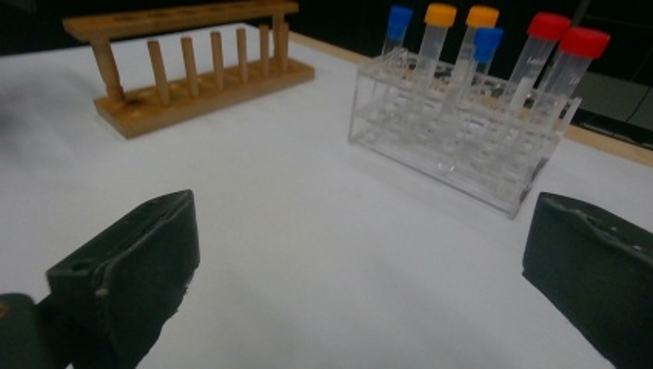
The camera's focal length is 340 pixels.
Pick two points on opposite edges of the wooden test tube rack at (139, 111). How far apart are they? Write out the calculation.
True span ≈ 19.4 cm
Edges: (101, 77), (287, 32)
Span in pixels = √((287 - 101)² + (77 - 32)²) = 191 px
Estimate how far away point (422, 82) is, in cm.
26.3
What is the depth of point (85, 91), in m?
0.36
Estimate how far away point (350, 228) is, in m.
0.23
